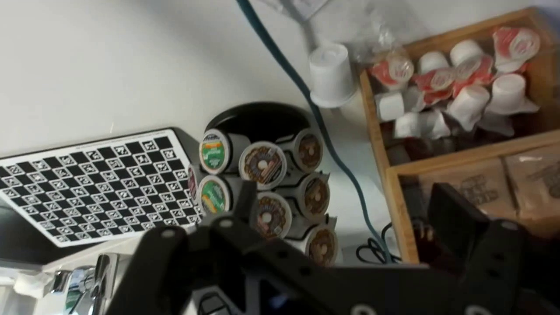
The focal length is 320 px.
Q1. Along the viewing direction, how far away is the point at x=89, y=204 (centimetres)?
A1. 49.3 centimetres

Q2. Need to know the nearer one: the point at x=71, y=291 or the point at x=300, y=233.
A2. the point at x=300, y=233

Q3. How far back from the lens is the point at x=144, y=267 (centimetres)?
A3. 9.1 centimetres

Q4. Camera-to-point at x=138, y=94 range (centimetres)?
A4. 35.9 centimetres

